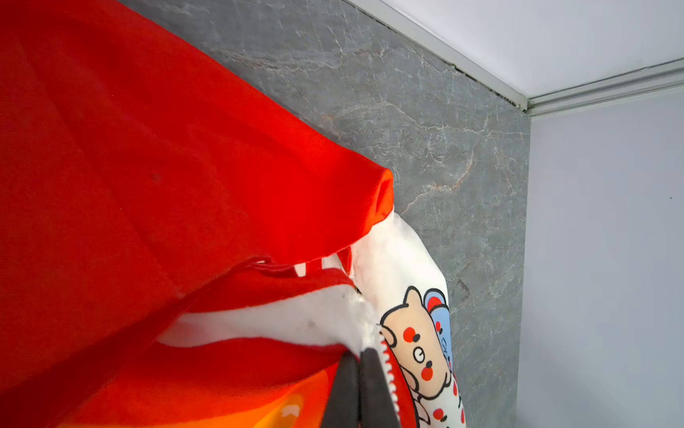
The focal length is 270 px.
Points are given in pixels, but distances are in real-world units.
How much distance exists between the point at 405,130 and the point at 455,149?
0.103 metres

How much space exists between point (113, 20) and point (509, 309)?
2.017 feet

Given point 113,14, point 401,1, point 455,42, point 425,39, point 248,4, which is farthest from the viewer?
point 455,42

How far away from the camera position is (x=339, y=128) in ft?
0.831

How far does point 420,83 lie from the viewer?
0.315 meters

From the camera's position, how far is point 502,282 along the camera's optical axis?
0.467 meters

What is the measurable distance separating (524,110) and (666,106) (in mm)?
193

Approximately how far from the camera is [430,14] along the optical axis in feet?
1.027

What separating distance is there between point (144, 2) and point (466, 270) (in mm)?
428

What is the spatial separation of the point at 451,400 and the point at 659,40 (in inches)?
19.94

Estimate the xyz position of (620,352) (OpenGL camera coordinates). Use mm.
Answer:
(476, -221, -436)

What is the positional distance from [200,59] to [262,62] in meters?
0.050

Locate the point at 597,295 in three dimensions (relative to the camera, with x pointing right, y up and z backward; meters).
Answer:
(0.457, -0.136, -0.457)

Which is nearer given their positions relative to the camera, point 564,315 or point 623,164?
point 623,164

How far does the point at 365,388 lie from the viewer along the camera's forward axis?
0.075 metres

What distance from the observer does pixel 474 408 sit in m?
0.426

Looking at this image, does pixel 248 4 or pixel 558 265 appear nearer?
pixel 248 4

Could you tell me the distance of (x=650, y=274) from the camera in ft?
1.354

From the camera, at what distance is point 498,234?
0.449 meters

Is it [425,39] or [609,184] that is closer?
[425,39]

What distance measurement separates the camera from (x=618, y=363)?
437 mm

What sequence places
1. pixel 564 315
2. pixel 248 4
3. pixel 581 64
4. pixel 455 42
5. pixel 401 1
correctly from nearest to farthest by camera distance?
pixel 248 4 < pixel 401 1 < pixel 455 42 < pixel 581 64 < pixel 564 315

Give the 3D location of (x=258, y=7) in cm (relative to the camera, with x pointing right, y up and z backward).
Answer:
(-6.3, 14.6, -20.7)
